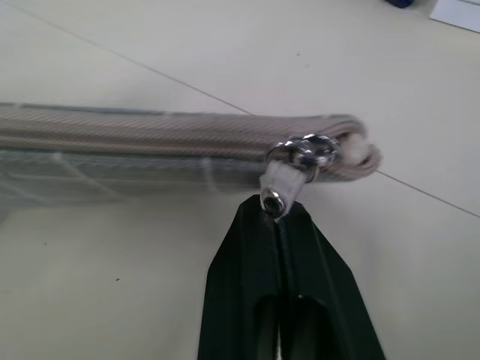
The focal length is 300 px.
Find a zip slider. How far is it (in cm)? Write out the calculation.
Location: (295, 160)
Edges: (260, 201), (320, 136)
Apparent size = √((320 - 260)² + (201 - 136)²) = 88 px
True size ≈ 2.4 cm
Depth = focal length · true size / apparent size = 300 · 2.4 / 88 = 8.2 cm
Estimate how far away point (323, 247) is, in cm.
6.7
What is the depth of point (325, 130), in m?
0.079
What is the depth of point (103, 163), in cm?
8.7
